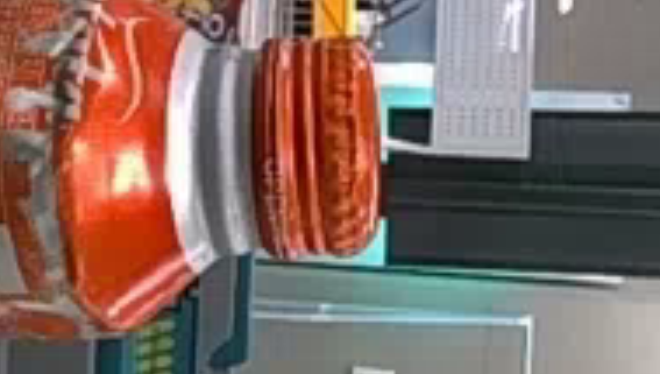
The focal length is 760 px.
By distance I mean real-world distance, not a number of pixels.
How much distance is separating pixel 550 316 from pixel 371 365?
53.4 cm

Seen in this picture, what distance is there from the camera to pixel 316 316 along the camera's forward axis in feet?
6.619

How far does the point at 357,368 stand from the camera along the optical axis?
7.574 feet

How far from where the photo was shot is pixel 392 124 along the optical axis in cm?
163.8

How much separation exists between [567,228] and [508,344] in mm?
787

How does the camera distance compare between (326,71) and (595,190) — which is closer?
(326,71)

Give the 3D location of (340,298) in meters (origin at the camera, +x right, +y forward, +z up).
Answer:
(0.025, 2.328, -0.338)

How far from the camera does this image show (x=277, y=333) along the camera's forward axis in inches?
91.87

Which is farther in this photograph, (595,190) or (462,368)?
(462,368)

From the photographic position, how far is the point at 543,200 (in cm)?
151.2

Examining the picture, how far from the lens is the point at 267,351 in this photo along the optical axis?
7.657 ft

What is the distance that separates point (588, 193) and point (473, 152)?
22.9 cm

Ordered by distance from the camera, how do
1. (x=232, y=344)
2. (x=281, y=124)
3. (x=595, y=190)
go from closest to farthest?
(x=281, y=124)
(x=232, y=344)
(x=595, y=190)

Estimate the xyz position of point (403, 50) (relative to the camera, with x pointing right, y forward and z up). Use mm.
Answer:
(779, 8347, 1493)

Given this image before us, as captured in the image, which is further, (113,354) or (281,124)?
(113,354)

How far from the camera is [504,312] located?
227.9 cm

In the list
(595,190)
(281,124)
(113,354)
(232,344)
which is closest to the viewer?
(281,124)

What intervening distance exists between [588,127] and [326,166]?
1.589m

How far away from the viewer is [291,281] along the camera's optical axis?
7.635 feet

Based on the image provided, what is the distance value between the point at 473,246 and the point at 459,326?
2.419 ft

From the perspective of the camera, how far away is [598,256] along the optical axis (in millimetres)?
1616

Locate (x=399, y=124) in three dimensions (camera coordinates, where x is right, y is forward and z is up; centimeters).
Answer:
(14.4, 163.7, 13.5)

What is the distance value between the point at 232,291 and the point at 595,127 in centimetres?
123.5
